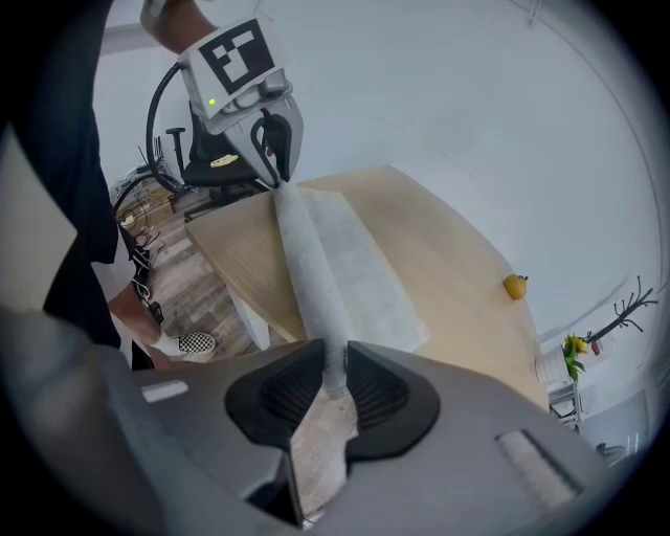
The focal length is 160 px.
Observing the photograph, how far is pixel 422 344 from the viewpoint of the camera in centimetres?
16.1

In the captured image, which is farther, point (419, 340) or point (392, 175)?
point (392, 175)

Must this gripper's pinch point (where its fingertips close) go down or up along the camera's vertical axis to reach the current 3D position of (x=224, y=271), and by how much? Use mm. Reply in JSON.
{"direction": "up", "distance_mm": 46}

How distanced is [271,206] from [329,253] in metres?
0.11

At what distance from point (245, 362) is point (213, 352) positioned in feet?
2.86

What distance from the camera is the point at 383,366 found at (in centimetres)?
6.8

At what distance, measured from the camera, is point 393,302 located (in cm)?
18.4

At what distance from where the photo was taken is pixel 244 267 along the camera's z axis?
146 mm

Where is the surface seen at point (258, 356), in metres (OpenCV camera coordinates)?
(-0.041, 0.048, 0.071)

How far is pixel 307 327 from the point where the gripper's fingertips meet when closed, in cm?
2.8

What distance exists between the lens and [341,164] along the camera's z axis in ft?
3.17

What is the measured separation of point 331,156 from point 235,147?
1.04 meters

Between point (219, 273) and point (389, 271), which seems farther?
point (389, 271)

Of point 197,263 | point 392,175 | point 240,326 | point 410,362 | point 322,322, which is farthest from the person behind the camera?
point 197,263

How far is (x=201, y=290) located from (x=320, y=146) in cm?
121.0

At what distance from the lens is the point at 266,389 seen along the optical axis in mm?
53

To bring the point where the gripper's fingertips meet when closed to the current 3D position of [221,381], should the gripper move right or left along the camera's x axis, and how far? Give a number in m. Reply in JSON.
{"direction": "left", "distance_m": 0.038}

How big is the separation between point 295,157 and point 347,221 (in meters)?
0.12

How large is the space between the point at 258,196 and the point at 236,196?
124.4 cm

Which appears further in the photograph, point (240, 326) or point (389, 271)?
point (240, 326)

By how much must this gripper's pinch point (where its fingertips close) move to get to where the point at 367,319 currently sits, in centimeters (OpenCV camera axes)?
(3.9, 0.5, 5.2)

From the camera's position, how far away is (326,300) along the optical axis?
13.3cm

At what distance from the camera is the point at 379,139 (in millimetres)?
767

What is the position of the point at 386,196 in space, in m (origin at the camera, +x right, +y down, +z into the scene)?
(0.143, -0.197, 0.422)

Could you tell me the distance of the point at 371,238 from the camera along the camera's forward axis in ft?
0.83

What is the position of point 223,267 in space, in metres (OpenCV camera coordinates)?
(-0.112, 0.003, 0.137)

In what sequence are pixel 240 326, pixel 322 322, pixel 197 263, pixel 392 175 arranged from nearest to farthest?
pixel 322 322
pixel 392 175
pixel 240 326
pixel 197 263
